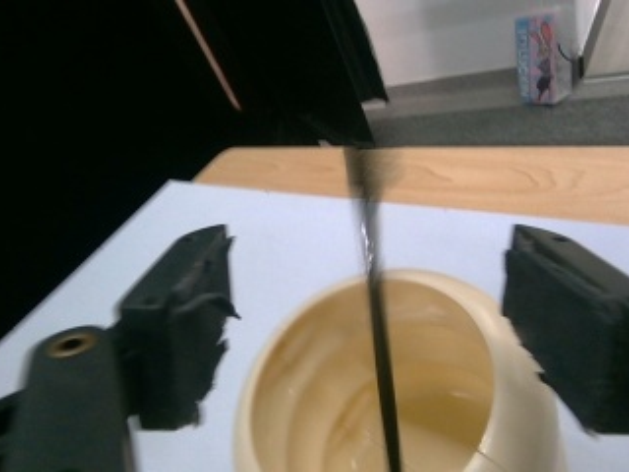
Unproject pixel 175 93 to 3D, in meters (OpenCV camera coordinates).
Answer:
(-0.426, -0.439, 1.325)

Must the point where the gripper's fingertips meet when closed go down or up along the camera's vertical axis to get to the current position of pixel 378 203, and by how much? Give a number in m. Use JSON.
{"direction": "up", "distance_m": 0.035}

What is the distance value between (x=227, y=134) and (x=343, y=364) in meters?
1.405

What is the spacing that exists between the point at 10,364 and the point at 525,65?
151.2cm

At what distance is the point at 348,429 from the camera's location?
200 millimetres

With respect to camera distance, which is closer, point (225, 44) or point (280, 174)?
point (280, 174)

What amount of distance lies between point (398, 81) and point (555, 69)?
2.049ft

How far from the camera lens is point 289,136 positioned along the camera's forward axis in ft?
5.053

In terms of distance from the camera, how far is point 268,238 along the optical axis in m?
0.383

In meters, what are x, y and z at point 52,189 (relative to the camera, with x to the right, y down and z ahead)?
(-0.668, -0.117, 1.100)

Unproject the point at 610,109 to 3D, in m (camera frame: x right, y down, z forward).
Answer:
(0.891, -0.382, 1.251)

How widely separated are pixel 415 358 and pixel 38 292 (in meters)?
1.190

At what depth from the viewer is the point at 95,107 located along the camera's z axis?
115.3cm

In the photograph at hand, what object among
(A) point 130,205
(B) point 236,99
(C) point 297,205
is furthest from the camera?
(B) point 236,99

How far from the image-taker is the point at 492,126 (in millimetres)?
1418

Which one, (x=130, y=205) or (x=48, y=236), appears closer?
(x=48, y=236)

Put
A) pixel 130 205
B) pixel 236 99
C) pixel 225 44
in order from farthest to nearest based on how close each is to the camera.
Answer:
1. pixel 236 99
2. pixel 225 44
3. pixel 130 205

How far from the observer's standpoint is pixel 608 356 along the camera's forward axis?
6.6 centimetres

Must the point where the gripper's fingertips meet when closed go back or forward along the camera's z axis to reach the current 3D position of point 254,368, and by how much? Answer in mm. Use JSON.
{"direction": "forward", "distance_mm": 39}

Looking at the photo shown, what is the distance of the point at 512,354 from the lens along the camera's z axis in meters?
0.101

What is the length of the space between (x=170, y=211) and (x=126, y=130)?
0.846 metres

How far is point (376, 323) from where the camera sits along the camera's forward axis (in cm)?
17.4

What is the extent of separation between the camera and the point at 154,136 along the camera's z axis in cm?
129.0

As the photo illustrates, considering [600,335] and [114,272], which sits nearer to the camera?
[600,335]

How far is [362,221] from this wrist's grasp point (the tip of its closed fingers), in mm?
234

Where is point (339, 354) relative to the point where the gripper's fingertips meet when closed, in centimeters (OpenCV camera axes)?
(-0.2, 4.2, 6.8)

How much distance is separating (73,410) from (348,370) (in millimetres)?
145
